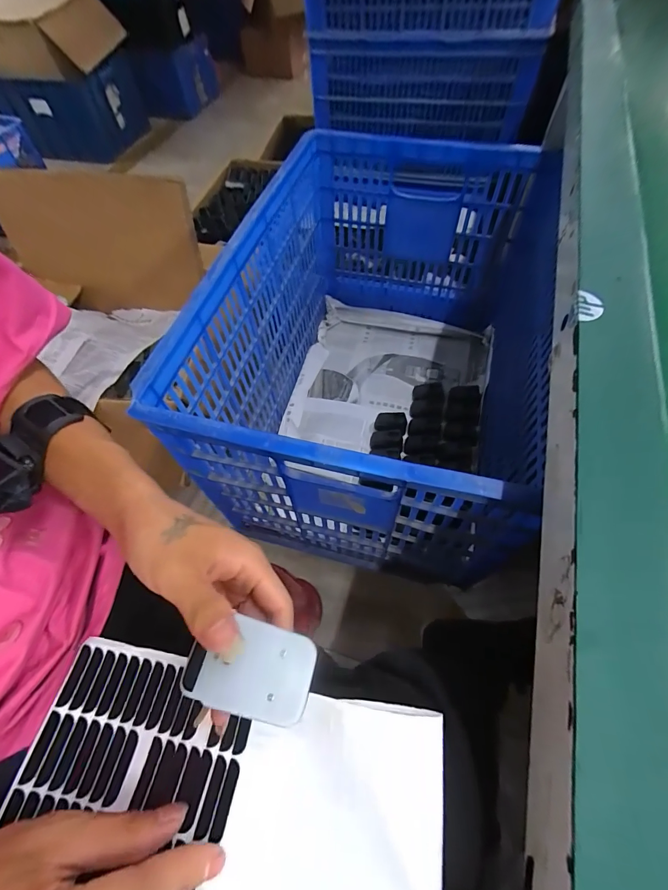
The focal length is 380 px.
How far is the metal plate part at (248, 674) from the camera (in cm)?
20.9
